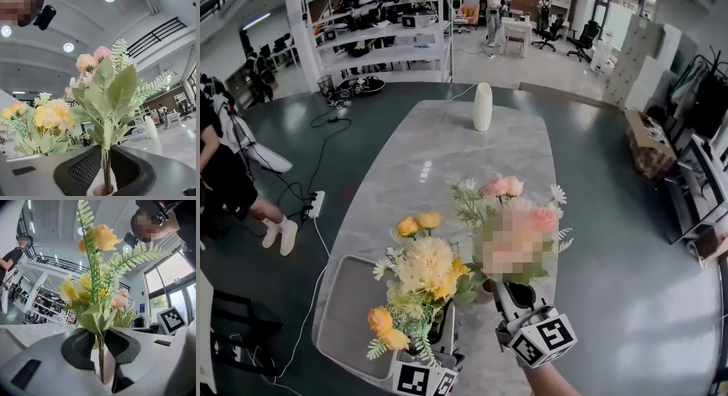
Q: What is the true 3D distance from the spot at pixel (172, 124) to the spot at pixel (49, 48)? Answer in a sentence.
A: The distance from the spot at pixel (172, 124) to the spot at pixel (49, 48) is 7.82 m.
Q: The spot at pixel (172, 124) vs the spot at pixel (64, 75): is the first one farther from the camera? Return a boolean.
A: False
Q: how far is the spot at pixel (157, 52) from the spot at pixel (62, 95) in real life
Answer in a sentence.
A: The Euclidean distance from the spot at pixel (62, 95) to the spot at pixel (157, 52) measures 7.87 m.
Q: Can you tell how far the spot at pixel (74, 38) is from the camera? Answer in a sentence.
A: Along the camera's viewing axis, the spot at pixel (74, 38) is 3.83 m out.
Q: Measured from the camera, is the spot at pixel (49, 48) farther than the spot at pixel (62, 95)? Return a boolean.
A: False
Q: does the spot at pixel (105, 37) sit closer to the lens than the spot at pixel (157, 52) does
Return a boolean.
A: False
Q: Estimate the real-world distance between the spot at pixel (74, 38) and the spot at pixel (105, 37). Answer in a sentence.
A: The straight-line distance between the spot at pixel (74, 38) and the spot at pixel (105, 37) is 1.73 m.
